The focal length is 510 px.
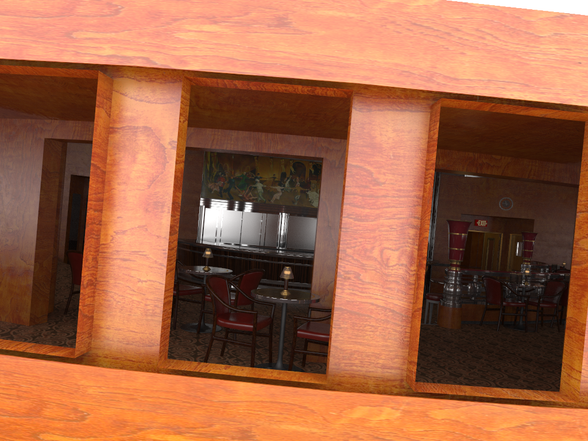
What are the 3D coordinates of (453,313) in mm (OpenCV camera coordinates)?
(2380, 1279, 7604)

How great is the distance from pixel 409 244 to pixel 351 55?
98cm

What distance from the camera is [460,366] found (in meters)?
5.47

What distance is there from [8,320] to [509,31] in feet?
18.4

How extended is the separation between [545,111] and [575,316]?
1.06 metres

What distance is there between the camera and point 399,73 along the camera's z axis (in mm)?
2412

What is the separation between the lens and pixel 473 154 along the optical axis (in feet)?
17.1

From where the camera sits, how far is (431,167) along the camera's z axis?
2.53 meters

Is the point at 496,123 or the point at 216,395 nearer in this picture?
the point at 216,395

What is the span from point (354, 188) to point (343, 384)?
3.35 feet

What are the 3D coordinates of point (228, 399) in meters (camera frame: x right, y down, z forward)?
(-0.32, 0.82, 2.44)

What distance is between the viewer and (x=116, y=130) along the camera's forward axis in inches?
106

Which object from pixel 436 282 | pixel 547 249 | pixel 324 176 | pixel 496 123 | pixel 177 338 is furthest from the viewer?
pixel 547 249

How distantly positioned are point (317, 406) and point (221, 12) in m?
1.93

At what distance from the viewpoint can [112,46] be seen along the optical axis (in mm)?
2459

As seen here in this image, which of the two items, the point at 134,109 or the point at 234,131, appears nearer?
the point at 134,109

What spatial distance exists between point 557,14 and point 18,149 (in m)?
5.36

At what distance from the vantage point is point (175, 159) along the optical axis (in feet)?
8.73

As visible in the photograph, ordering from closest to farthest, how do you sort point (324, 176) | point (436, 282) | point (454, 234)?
point (324, 176), point (454, 234), point (436, 282)

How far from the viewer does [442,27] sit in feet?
7.92

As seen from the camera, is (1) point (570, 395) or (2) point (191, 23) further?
(1) point (570, 395)

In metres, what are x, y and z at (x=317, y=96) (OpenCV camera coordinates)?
(0.16, -0.89, 3.46)

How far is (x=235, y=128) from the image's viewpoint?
16.5 feet
